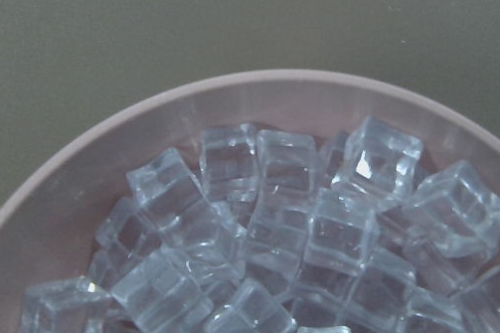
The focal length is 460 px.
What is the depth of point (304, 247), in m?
0.166
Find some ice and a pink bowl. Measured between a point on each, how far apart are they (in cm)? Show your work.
Ice: pixel (64, 315), depth ≈ 15.0 cm
Pink bowl: pixel (37, 240), depth ≈ 14.4 cm
Offset in the image plane ≈ 2.6 cm
Depth offset = 15.0 − 14.4 = 0.6 cm
Total distance = √(offset in the image plane² + depth offset²) = √(2.6² + 0.6²) = 2.7 cm
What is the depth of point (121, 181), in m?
0.164
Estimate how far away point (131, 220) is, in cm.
16.4
